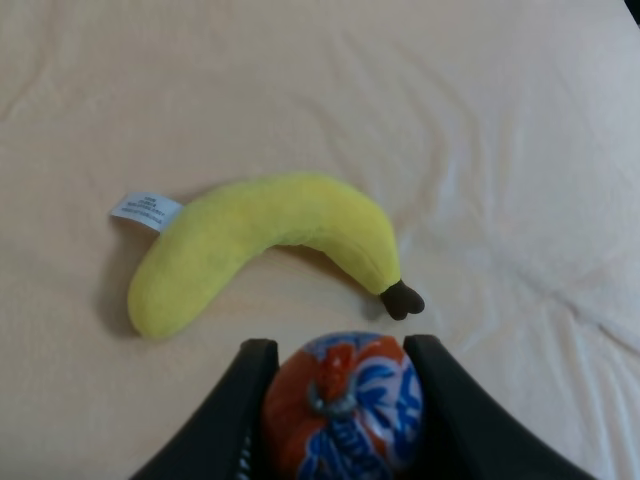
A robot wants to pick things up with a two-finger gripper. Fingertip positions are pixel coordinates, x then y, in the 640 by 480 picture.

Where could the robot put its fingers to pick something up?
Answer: [[276, 169], [288, 267]]

